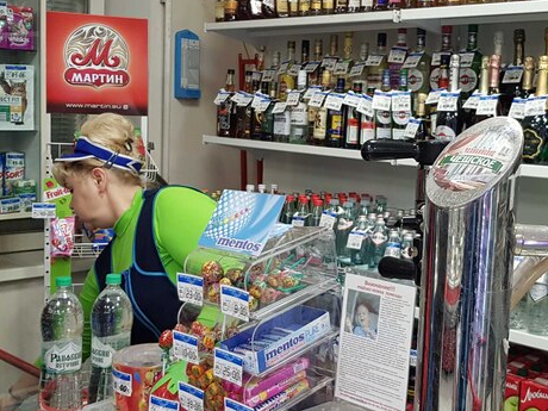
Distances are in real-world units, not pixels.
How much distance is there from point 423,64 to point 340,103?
0.38m

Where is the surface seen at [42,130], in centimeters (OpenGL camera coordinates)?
(-99, 33, -327)

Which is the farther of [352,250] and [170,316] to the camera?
[352,250]

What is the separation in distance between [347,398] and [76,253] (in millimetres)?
2581

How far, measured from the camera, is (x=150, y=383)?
1.42 meters

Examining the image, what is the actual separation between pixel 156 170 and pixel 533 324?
1868 millimetres

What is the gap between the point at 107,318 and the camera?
1696mm

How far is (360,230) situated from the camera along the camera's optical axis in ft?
9.16

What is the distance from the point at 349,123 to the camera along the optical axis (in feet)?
9.66

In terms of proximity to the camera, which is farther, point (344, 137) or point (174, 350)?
point (344, 137)

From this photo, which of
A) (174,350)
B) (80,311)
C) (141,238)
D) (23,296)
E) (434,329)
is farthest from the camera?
(23,296)

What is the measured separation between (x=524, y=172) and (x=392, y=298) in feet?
4.54

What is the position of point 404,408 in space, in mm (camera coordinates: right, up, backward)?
(201, -312, -1118)

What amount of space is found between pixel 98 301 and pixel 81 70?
1.74 m

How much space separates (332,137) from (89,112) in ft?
3.52

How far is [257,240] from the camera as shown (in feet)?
4.15

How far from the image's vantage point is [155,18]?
3825 mm

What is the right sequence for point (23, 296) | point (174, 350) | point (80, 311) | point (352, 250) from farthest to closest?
point (23, 296)
point (352, 250)
point (80, 311)
point (174, 350)

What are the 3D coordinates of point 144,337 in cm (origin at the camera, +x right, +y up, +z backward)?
(-36, -38, -216)

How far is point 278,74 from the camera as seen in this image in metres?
3.45

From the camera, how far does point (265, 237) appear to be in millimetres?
1269

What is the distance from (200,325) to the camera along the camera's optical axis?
1.27 metres

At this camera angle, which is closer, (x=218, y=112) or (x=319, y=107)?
(x=319, y=107)
